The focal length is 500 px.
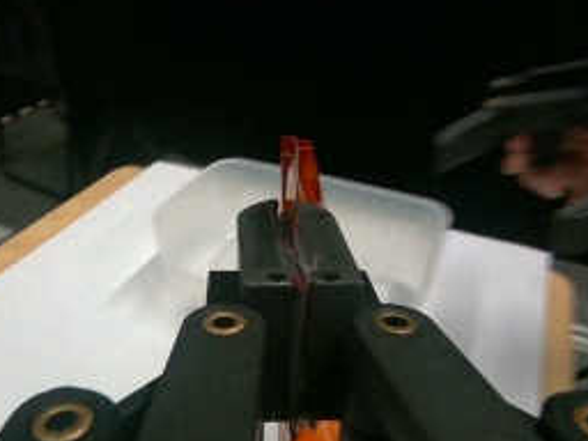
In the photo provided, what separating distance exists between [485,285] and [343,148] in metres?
0.89

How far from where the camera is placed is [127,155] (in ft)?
5.37

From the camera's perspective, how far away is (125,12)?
4.577 ft

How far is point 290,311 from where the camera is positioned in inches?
3.17

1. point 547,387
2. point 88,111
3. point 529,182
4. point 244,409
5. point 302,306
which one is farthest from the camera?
point 88,111

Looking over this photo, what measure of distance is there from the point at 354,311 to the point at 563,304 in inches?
20.11

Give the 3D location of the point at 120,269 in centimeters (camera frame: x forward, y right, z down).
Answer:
(50.4, -18.2, 5.2)

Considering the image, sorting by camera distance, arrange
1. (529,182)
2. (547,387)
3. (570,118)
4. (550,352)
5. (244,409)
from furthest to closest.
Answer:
(550,352) > (547,387) > (529,182) > (570,118) > (244,409)

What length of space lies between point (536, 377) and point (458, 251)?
165 mm

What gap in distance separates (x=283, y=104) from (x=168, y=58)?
0.37m

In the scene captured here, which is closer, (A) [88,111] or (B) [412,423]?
(B) [412,423]

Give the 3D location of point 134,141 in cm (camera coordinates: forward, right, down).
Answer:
(160.9, -53.2, -26.3)

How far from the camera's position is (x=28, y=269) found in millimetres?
493

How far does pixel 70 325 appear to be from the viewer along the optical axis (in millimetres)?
434

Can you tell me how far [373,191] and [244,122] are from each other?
1043 millimetres

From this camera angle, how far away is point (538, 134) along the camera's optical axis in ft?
1.02

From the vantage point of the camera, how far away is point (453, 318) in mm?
472

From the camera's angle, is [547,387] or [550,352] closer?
[547,387]

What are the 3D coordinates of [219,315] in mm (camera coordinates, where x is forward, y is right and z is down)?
(72, -11, 14)

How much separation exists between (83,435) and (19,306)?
46.9 centimetres

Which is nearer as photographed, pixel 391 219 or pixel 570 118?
pixel 570 118

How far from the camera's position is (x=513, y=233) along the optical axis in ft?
3.95

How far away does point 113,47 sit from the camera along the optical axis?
145.0 centimetres
